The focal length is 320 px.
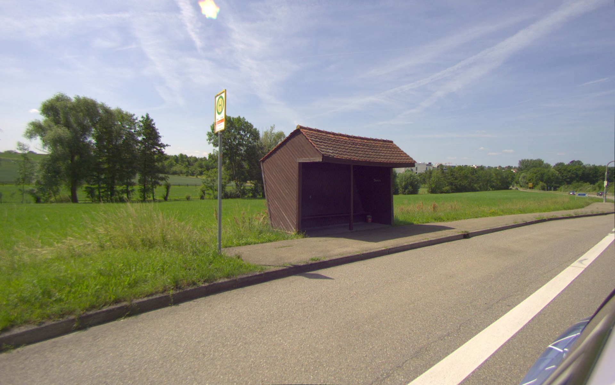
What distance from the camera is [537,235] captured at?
1075 centimetres

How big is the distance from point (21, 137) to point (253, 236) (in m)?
66.3

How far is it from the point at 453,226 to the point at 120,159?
217 feet

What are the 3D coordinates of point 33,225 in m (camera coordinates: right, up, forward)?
(-15.50, -2.04, 18.26)

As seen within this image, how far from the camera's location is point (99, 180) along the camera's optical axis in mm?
59906

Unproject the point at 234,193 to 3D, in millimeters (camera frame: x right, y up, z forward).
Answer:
(-16611, -1173, 76980)

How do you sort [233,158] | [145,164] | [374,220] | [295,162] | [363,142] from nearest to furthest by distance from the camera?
[295,162], [363,142], [374,220], [145,164], [233,158]

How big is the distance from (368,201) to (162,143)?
63805mm

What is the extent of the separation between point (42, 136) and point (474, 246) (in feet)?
228

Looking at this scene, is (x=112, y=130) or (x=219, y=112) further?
(x=112, y=130)

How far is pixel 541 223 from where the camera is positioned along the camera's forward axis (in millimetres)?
14653

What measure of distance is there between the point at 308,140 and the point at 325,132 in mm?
1050

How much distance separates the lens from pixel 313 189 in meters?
11.8

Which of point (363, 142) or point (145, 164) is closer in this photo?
point (363, 142)

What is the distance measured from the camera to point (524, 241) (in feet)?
31.1

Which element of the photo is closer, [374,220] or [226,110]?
[226,110]

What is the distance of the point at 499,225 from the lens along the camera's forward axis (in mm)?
12079

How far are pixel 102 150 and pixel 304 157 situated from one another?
6208 cm

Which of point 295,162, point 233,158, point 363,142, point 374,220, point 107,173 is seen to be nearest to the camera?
point 295,162

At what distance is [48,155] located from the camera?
55.6 m

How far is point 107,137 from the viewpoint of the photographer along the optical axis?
201 feet

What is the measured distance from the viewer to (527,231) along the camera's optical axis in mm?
11664

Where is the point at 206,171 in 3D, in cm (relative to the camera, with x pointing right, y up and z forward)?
(-2260, 389, 7375)
